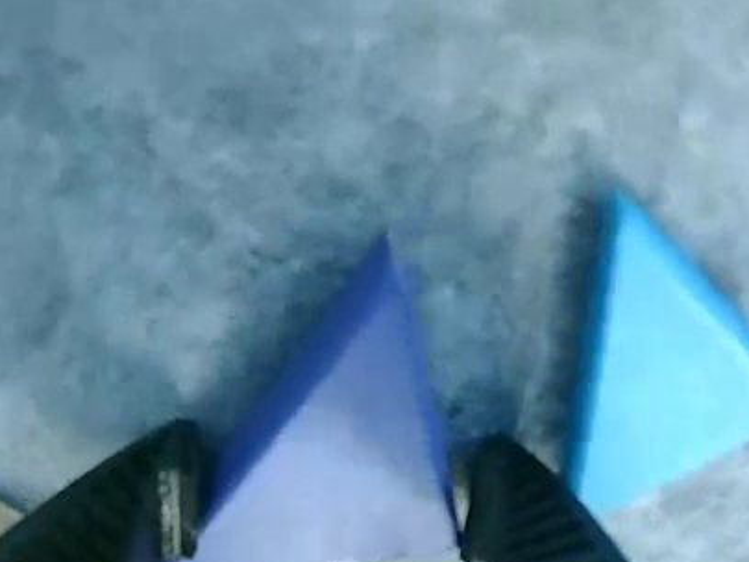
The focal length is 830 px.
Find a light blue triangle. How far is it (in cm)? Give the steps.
Location: (659, 359)
Endpoints: (567, 427), (716, 289)
Apparent span = sqrt((716 - 567)^2 + (427 - 289)^2) = 203 px
Physical span: about 2.6 cm
Distance from the camera = focal length * physical span / apparent span = 830 * 2.6 / 203 = 10.6 cm
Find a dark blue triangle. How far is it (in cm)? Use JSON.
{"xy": [335, 442], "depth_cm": 10.5}
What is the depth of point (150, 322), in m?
0.11
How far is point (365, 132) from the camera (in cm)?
9.3
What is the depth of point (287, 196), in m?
0.10
